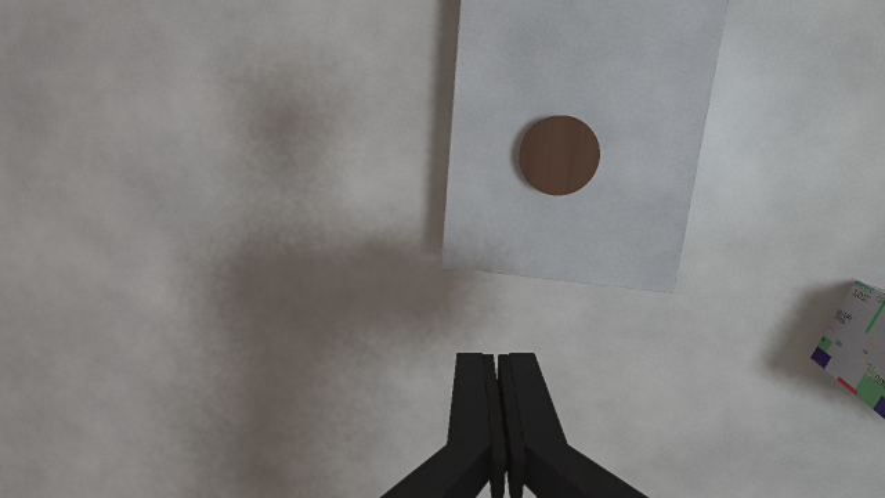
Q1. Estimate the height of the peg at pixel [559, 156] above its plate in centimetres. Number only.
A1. 1.0

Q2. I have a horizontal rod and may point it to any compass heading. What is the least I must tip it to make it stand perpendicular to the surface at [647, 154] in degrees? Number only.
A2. 90

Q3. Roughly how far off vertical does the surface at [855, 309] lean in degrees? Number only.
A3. 0

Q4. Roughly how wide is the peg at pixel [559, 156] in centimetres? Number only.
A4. 3.1

